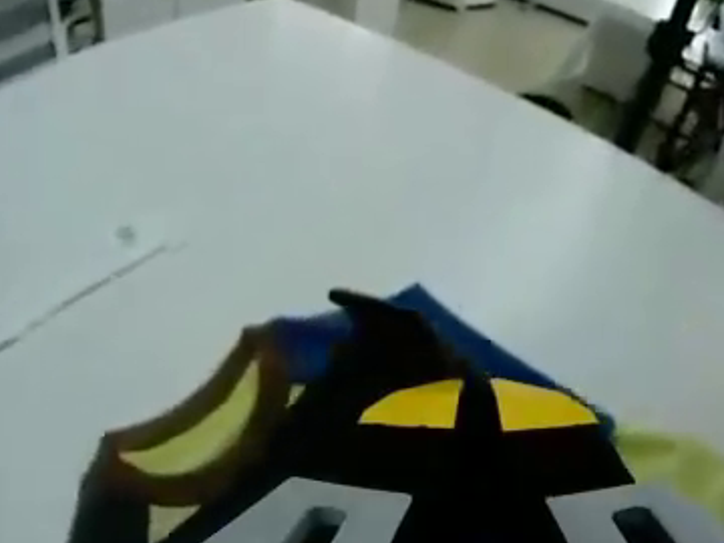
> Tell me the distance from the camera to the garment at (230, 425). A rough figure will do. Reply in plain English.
In this image, the depth of the garment at (230, 425) is roughly 22 cm.
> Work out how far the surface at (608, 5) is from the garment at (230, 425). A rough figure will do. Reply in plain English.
The actual distance between the surface at (608, 5) and the garment at (230, 425) is close to 198 cm.
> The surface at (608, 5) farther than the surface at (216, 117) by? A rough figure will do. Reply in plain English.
The front-to-back separation from the surface at (216, 117) back to the surface at (608, 5) is 91 cm.
